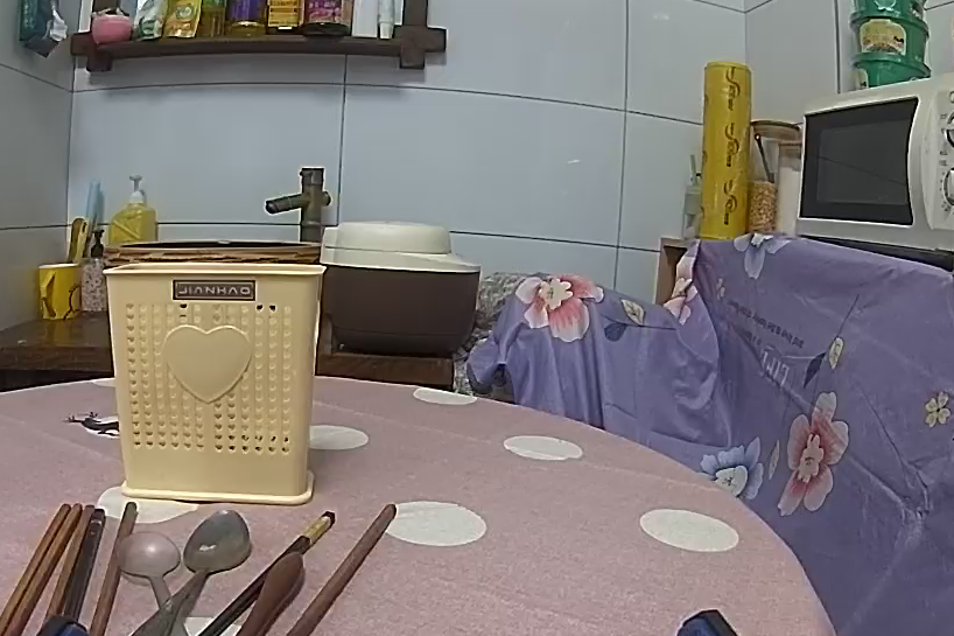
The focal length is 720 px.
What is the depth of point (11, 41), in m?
1.050
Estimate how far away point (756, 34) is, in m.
1.275
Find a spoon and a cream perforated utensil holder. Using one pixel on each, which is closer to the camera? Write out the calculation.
Spoon: pixel (222, 543), depth ≈ 38.9 cm
Cream perforated utensil holder: pixel (216, 342), depth ≈ 44.9 cm
Comparison: 38.9 < 44.9
Closer to the camera: spoon
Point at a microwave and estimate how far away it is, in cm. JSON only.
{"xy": [883, 153], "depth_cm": 80.6}
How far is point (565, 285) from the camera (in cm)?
103.3
